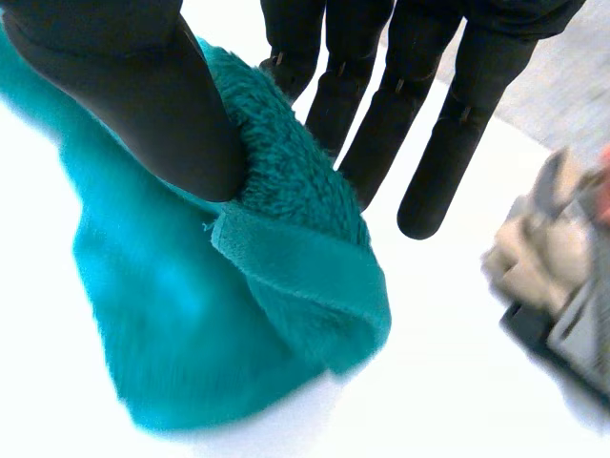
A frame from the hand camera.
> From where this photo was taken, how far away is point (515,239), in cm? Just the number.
33.0
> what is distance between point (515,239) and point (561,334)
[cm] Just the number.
8.5
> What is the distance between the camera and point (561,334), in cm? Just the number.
28.2
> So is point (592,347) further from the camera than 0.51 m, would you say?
No
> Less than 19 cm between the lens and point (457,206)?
No
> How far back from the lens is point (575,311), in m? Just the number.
0.284
